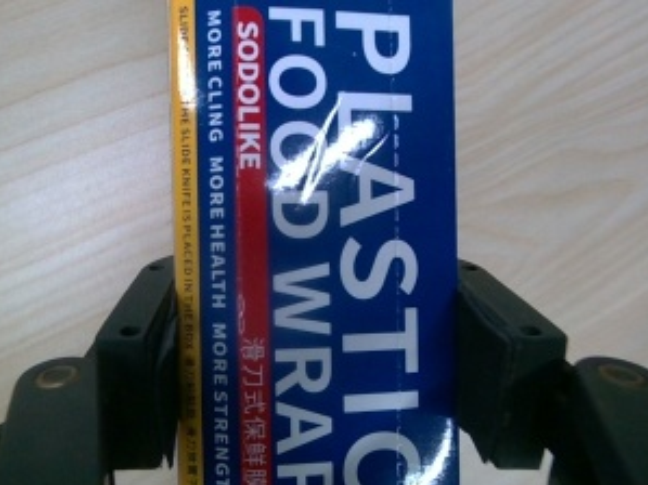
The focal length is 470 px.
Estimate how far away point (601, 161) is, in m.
0.207
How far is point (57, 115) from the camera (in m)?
0.165
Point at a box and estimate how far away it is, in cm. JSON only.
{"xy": [315, 215], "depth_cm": 8.3}
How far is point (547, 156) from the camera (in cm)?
20.2
